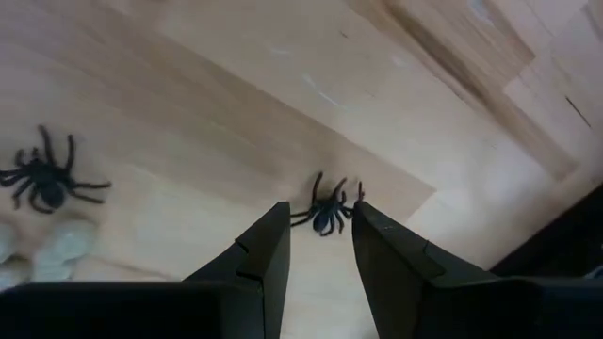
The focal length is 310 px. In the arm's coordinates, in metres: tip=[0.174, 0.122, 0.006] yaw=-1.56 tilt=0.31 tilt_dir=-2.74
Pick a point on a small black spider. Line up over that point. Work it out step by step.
Small black spider: at (329, 216)
Where the gripper would land: (323, 196)
Gap right in the picture: about 0.003 m
Gap up in the picture: about -0.010 m
Picture right, in the arm's axes = (cos(yaw), sin(yaw)) = (cos(-1.56), sin(-1.56)) = (0.011, -1.000)
Picture up, in the arm's axes = (-sin(yaw), cos(yaw)) = (1.000, 0.011)
Move = gap right * picture right + gap up * picture up = 0.003 * (0.011, -1.000) + (-0.010) * (1.000, 0.011) = (-0.010, -0.003) m
Target = tip + move = (0.174, 0.122) + (-0.010, -0.003) = (0.164, 0.119) m
Length of the move = sqrt((-0.010)^2 + (-0.003)^2) = 0.010 m
Lined up already (within 0.02 m)? 0.010 < 0.02, so yes
